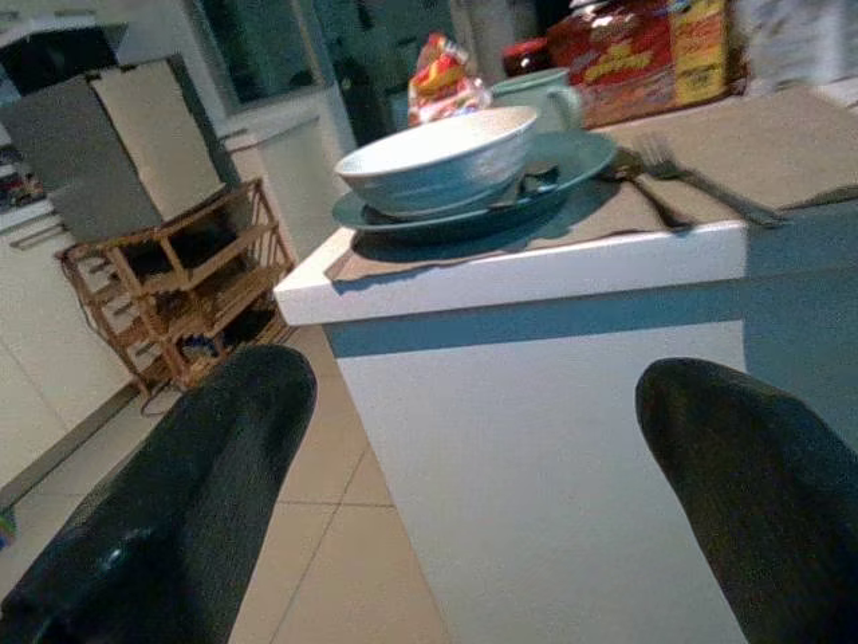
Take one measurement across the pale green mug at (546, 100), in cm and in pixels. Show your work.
Real size ≈ 8.7 cm
Edges: (494, 105), (579, 97)
Apparent size = √((579 − 494)² + (105 − 97)²) = 85 px
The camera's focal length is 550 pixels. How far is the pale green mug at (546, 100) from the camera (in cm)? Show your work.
Distance = focal length × real size ÷ apparent size = 550 × 8.7 ÷ 85 = 56.3 cm
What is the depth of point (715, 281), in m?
0.346
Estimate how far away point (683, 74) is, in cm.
59.2
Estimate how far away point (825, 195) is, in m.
0.320
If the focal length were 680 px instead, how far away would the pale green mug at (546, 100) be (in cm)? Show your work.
Distance = focal length × real size ÷ apparent size = 680 × 8.7 ÷ 85 = 69.6 cm
